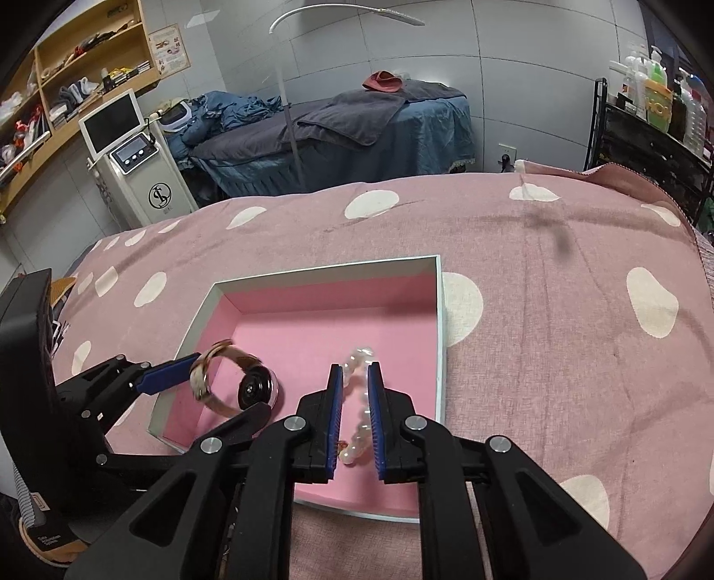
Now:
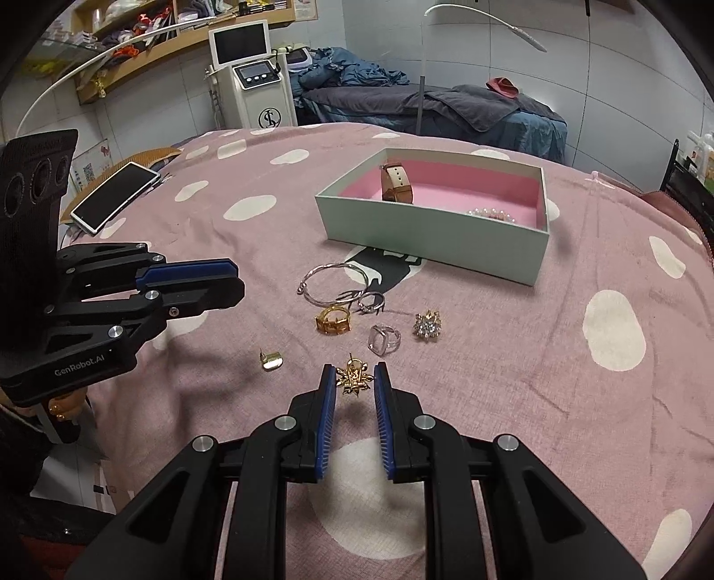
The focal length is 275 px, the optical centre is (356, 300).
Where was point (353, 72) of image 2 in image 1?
[232, 113]
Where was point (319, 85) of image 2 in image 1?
[203, 138]
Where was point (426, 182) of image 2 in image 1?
[281, 311]
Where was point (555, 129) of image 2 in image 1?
[455, 108]
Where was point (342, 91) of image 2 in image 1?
[223, 139]
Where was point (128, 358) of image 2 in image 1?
on the gripper
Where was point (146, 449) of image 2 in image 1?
out of view
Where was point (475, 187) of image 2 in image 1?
[345, 304]
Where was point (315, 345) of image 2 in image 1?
out of view
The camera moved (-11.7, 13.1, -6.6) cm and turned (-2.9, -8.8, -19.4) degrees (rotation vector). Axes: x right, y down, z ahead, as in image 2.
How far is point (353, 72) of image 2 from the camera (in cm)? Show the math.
Match in image 1: (232, 113)
Lens distortion: too large to triangulate
Estimated depth ≈ 136.6 cm
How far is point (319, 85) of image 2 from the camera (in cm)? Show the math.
Match in image 1: (203, 138)
Lens distortion: too large to triangulate
Estimated depth ≈ 146.3 cm
